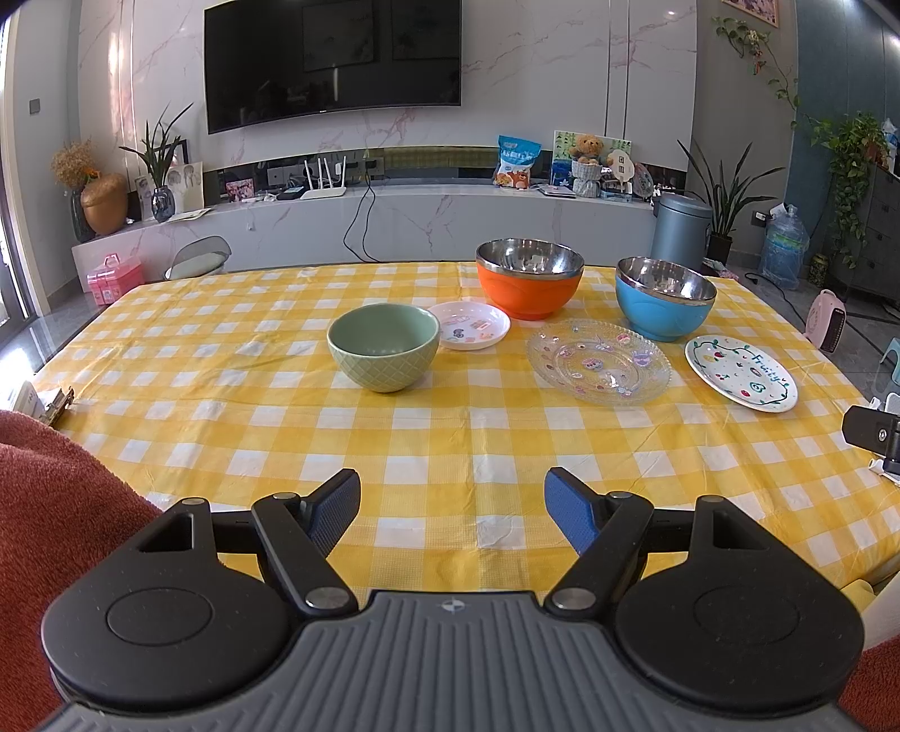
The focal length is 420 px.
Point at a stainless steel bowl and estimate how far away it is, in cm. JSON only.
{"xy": [517, 258], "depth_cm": 49.1}
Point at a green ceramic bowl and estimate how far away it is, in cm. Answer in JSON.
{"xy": [382, 344], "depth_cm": 38.3}
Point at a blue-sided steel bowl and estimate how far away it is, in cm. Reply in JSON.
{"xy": [667, 300], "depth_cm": 38.5}
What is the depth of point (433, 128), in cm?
162.9
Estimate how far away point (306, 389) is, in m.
0.363
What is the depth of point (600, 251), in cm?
170.0
